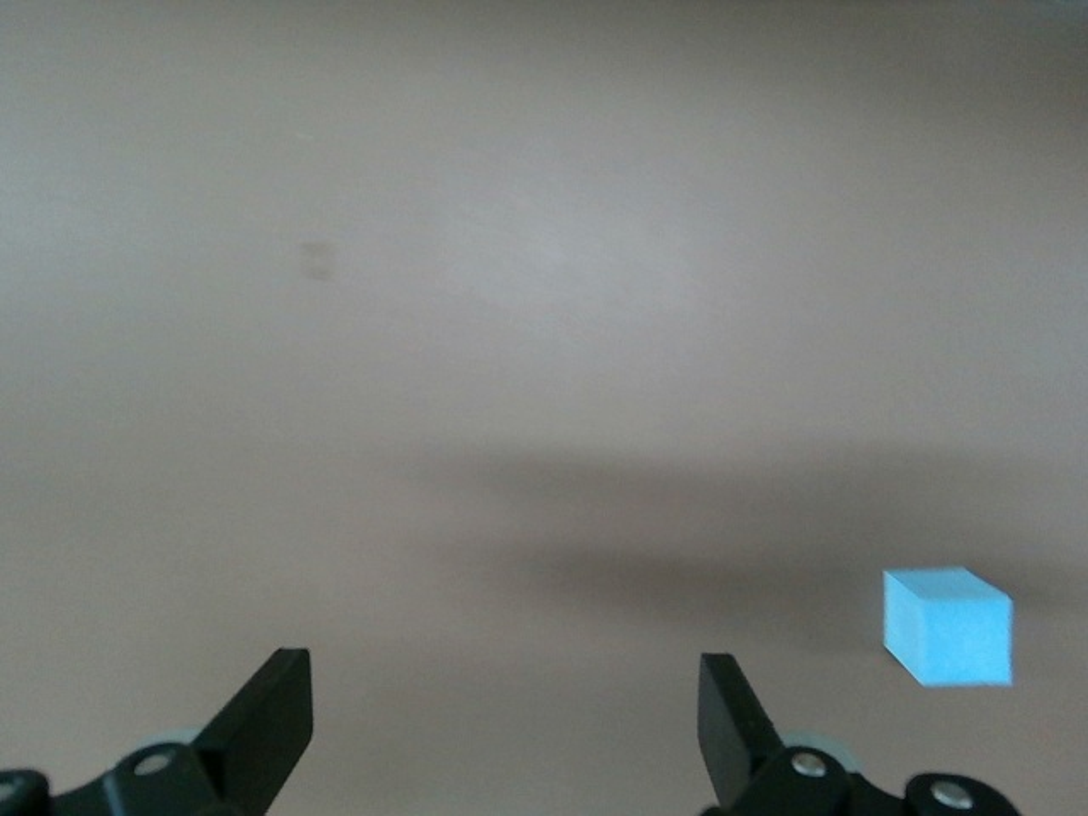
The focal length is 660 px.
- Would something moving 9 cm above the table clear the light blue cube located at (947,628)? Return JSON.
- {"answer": true}
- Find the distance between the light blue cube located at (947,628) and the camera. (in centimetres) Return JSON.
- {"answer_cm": 47.3}
